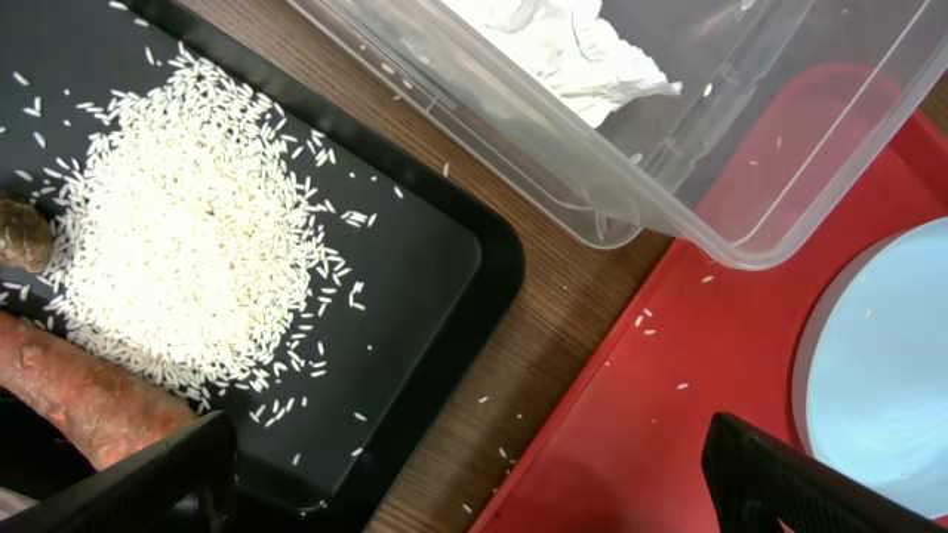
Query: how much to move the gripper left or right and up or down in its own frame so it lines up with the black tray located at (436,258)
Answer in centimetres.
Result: left by 1.8 centimetres, down by 2.5 centimetres
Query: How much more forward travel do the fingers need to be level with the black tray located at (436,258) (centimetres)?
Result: 13.9 centimetres
